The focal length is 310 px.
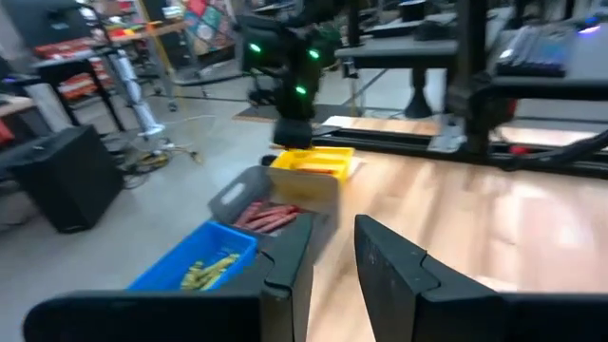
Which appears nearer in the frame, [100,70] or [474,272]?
[474,272]

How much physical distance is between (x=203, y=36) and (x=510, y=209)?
5.697 metres

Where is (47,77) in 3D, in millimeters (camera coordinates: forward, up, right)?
(2518, 798, -2150)

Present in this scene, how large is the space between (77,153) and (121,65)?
4.358 ft

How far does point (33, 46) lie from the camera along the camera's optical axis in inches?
93.98

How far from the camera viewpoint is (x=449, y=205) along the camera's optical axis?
0.528 metres

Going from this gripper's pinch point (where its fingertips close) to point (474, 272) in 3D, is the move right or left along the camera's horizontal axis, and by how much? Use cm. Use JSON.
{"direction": "right", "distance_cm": 21.6}

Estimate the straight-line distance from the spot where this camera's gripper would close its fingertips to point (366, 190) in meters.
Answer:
0.504

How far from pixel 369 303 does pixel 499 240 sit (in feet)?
1.482

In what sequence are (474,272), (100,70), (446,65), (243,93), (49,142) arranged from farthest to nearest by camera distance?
(243,93) → (100,70) → (49,142) → (446,65) → (474,272)

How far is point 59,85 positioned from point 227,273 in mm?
3123

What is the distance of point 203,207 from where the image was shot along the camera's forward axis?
210.0 centimetres

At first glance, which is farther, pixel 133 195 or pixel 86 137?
pixel 133 195

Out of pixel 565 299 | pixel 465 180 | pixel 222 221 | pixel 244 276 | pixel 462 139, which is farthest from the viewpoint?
pixel 462 139

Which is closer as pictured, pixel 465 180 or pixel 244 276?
pixel 244 276

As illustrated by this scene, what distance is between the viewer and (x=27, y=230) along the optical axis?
2211 mm

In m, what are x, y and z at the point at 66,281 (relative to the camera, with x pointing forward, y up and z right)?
(1.700, -0.602, -1.345)

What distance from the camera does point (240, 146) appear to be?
2819 mm

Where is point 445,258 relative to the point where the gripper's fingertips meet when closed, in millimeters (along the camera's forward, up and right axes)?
(327, -102, 187)

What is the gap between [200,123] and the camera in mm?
3542

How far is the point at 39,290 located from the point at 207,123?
2.191 m

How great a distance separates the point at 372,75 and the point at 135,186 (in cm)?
278.8

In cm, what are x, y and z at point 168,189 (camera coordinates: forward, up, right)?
(238.3, -12.2, -107.3)

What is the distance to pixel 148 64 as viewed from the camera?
4.168 meters

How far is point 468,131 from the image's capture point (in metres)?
0.600

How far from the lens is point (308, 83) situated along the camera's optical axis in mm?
461

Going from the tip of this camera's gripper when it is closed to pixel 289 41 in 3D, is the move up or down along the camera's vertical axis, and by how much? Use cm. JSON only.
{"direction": "up", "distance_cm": 20.4}
